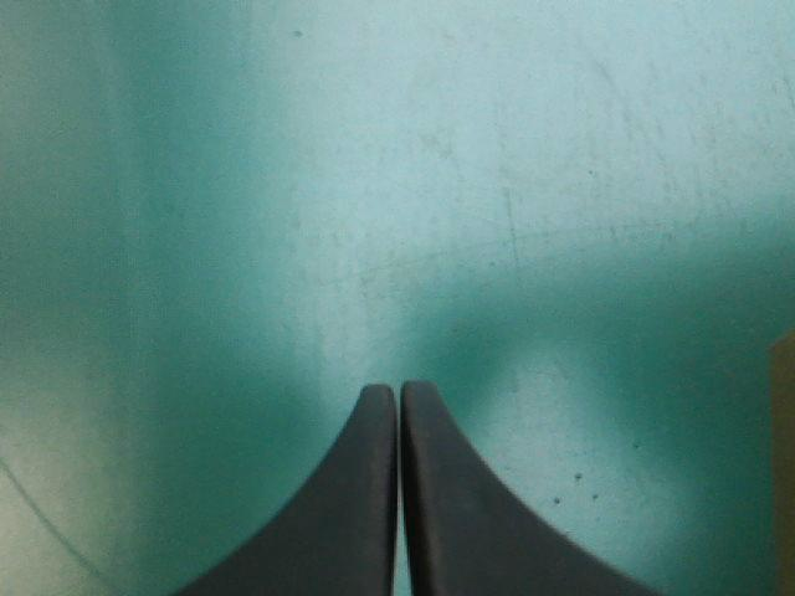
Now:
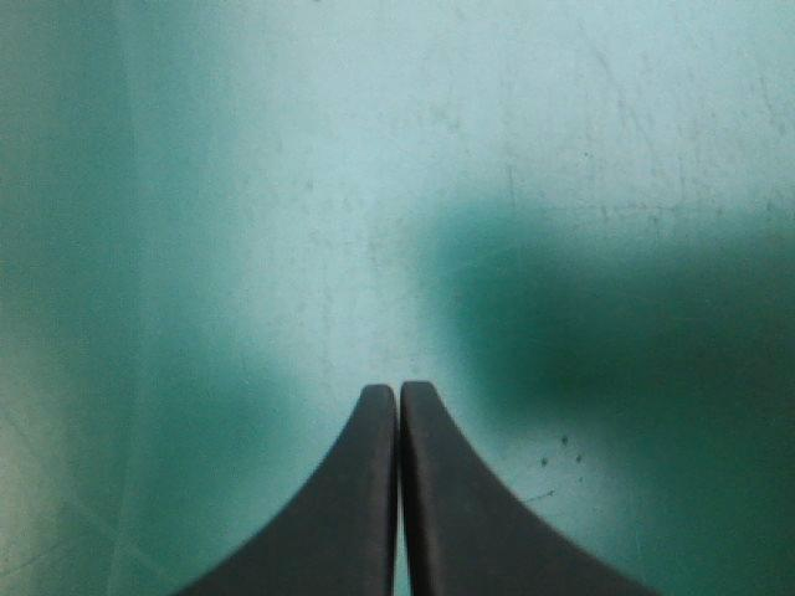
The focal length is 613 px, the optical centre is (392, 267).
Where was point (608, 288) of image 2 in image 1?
[619, 313]
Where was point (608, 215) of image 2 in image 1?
[616, 235]
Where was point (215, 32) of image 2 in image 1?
[197, 75]
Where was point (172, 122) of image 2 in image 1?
[155, 167]
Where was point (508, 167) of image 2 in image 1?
[505, 190]
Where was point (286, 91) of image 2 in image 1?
[270, 128]
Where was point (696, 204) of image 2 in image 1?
[715, 217]
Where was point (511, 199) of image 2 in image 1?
[509, 224]
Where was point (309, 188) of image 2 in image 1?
[296, 225]
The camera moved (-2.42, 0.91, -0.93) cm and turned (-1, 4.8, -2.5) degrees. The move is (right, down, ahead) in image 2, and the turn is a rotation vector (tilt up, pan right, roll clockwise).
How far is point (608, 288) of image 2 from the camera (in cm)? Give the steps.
Same point in image 1: (619, 313)
Lens distortion: small
Corrected for the turn = (619, 313) rotated by (1, -4.8, 2.5) degrees = (560, 310)
Parallax in x = 560 - 608 = -48 px
Pixels from centre = 560 - 392 = 168 px
Depth = (focal length · move right - pixels from centre · move ahead) / parallax = (613 · (-2.42) - 168 · (-0.93)) / (-48) = (-1483.46 - (-156.24)) / (-48) = -1327.22 / (-48) = 27.7 cm
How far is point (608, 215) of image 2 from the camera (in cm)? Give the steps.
Same point in image 1: (616, 235)
Lens distortion: small
Corrected for the turn = (616, 235) rotated by (1, -4.8, 2.5) degrees = (561, 234)
Parallax in x = 561 - 608 = -47 px
Pixels from centre = 561 - 392 = 169 px
Depth = (focal length · move right - pixels from centre · move ahead) / parallax = (613 · (-2.42) - 169 · (-0.93)) / (-47) = (-1483.46 - (-157.17)) / (-47) = -1326.29 / (-47) = 28.2 cm
